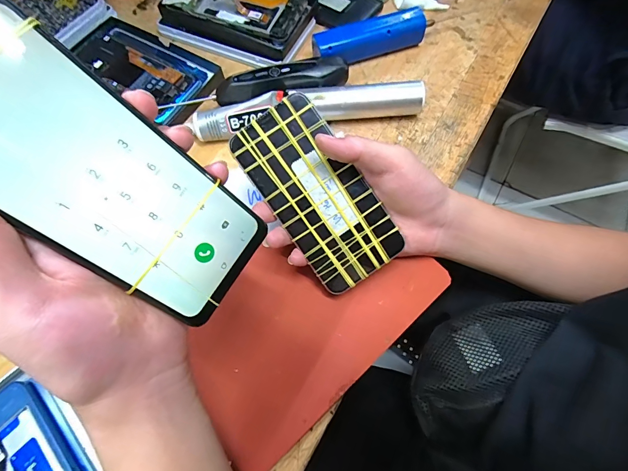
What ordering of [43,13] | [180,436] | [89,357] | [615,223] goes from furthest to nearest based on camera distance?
[615,223] > [43,13] > [180,436] > [89,357]

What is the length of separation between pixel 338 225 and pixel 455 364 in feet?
0.613

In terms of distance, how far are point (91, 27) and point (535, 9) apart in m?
0.566

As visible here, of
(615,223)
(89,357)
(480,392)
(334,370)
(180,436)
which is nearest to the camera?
(89,357)

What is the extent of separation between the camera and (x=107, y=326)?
162 millimetres

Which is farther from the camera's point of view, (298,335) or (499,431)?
(499,431)

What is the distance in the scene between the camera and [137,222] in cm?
17.5

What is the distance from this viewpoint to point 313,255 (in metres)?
0.286

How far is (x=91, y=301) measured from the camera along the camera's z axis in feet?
0.526

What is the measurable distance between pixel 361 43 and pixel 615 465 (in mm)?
434

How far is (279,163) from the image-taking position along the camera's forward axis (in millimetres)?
279

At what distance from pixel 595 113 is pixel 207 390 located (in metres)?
0.875

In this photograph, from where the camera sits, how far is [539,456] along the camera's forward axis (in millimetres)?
278

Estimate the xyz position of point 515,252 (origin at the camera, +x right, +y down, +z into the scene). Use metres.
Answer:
(0.179, 0.015, 0.310)

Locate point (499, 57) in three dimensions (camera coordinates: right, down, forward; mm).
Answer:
(223, -213, 419)

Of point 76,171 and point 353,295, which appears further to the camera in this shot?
point 353,295

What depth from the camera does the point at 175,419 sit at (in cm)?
18.7

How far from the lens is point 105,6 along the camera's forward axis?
44.6 centimetres

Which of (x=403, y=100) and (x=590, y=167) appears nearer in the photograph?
(x=403, y=100)

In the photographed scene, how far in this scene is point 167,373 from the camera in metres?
0.188

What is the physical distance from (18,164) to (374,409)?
1.271ft

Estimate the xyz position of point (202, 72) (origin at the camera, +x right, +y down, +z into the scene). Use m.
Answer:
(-0.135, -0.197, 0.423)

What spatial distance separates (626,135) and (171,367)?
96.6cm
